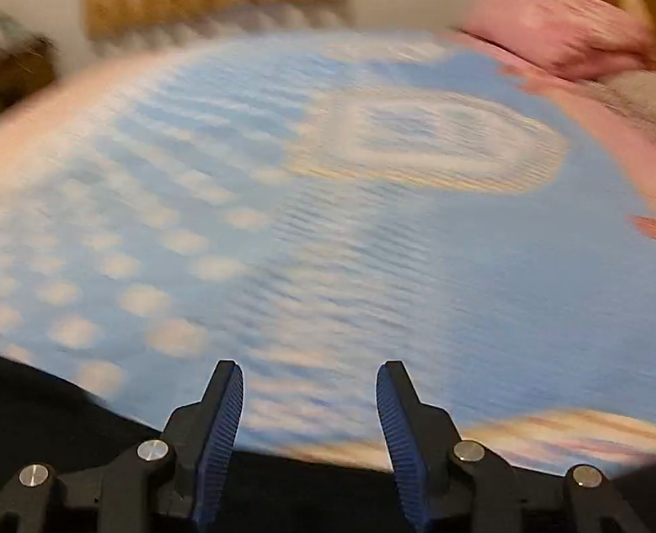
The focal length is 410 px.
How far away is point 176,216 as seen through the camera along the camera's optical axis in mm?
353

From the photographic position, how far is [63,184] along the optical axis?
43.8 cm

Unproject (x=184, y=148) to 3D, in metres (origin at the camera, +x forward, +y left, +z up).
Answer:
(0.475, 0.176, 0.147)

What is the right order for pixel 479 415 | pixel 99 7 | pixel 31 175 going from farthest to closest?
pixel 99 7 > pixel 31 175 > pixel 479 415

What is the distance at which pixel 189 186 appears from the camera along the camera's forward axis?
15.54 inches

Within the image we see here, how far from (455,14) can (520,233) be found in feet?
6.645

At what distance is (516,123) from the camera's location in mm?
501

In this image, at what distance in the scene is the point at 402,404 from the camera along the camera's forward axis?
0.312 ft

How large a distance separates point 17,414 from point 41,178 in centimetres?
41.2

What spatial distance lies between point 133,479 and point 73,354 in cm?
21.4

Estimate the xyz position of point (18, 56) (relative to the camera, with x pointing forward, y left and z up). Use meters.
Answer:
(1.618, 1.742, 1.207)

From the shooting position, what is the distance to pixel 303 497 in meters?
0.153

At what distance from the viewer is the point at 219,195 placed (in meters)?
0.379

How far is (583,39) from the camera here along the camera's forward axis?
70.2 cm

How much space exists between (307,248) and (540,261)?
0.173 meters

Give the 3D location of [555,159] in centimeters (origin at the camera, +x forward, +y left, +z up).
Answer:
(41.3, -26.4, 12.3)

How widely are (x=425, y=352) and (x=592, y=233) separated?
0.199m

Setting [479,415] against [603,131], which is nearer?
[479,415]

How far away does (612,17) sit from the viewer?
0.719 meters

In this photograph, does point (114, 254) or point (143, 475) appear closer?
point (143, 475)

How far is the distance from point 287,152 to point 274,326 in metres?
0.254

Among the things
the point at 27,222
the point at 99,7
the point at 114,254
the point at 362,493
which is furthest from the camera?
the point at 99,7
